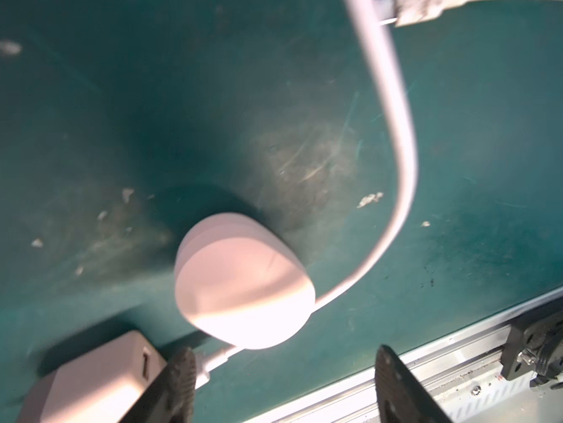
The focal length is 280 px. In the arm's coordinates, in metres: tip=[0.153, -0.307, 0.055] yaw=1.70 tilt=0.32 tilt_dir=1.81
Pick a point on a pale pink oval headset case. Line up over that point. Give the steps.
Pale pink oval headset case: pixel (242, 280)
Spot straight below the gripper: (273, 322)
Error right in the image ≈ -0.010 m
Error up in the image ≈ 0.016 m
Image right, in the arm's axes = (cos(yaw), sin(yaw)) = (cos(1.70), sin(1.70)) = (-0.129, 0.992)
Image up, in the arm's axes = (-sin(yaw), cos(yaw)) = (-0.992, -0.129)
Move = error right × image right + error up × image up = -0.010 × (-0.129, 0.992) + 0.016 × (-0.992, -0.129) = (-0.015, -0.012) m
Target = tip + move = (0.153, -0.307) + (-0.015, -0.012) = (0.138, -0.319) m
Distance to move = √((-0.015)² + (-0.012)²) = 0.019 m
Lined up before the move (within 0.02 m)? 0.019 < 0.02, so yes
